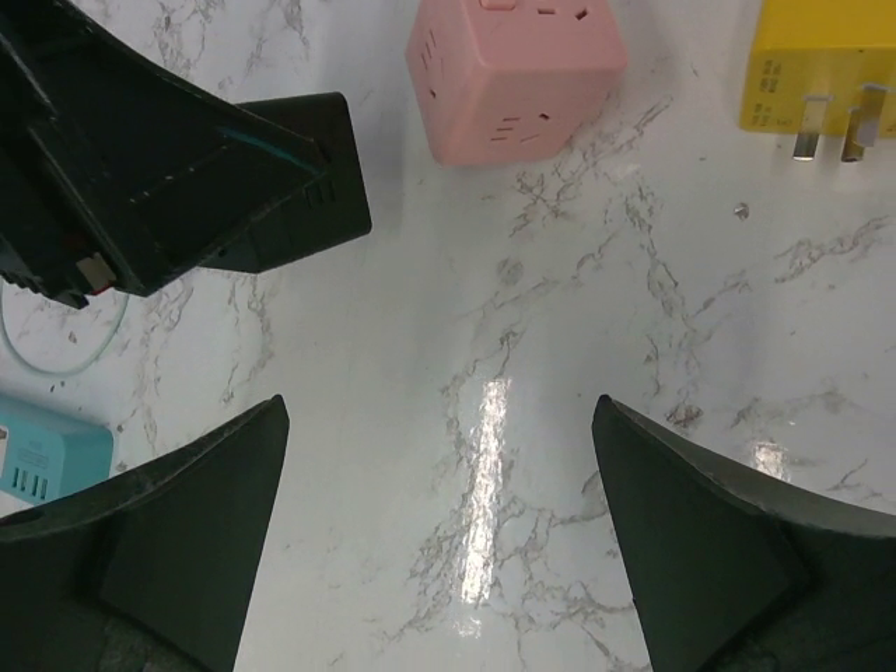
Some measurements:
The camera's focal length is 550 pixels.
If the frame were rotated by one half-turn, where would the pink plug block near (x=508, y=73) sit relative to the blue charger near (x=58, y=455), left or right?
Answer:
left
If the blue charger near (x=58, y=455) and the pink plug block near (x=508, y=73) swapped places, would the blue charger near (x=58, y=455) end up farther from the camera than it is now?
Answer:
no
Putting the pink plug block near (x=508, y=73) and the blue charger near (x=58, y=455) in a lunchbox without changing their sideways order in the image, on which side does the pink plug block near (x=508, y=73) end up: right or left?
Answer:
right
